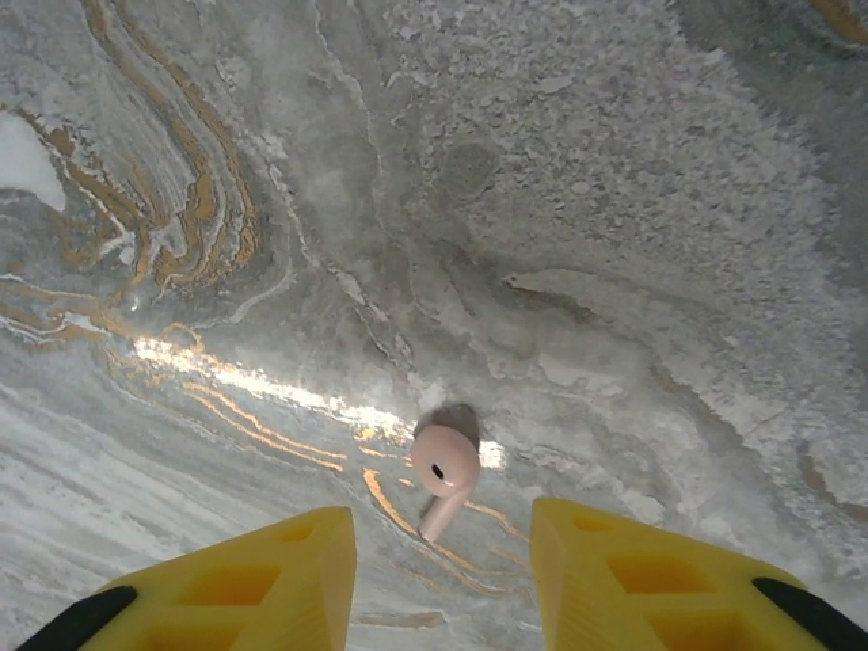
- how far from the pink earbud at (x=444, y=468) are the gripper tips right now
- The pink earbud at (x=444, y=468) is 2.9 cm away.
